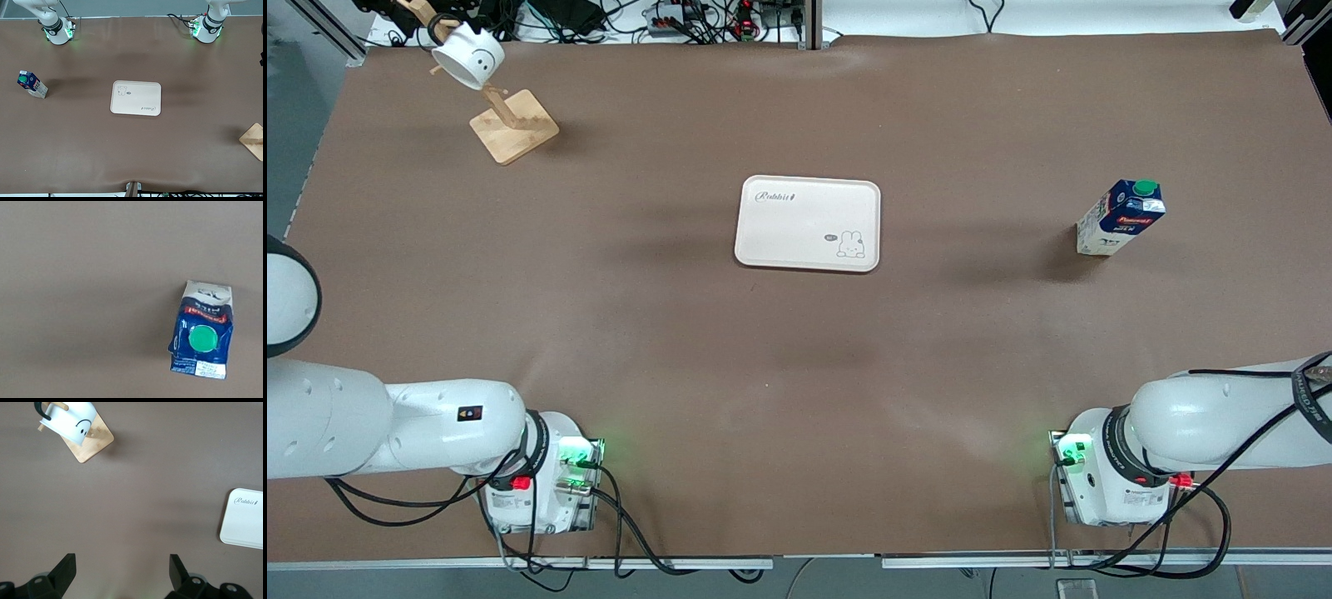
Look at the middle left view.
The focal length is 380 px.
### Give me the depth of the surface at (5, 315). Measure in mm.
Estimated at 714mm.

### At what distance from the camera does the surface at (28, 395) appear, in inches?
Roughly 29.2in from the viewpoint.

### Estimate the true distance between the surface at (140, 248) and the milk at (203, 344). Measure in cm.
Approximately 24.6cm.

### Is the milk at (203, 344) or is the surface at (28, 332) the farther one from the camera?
The surface at (28, 332) lies farther out.

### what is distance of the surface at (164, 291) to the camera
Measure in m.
0.650m, roughly.

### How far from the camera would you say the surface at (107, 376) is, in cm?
Roughly 70.4cm.

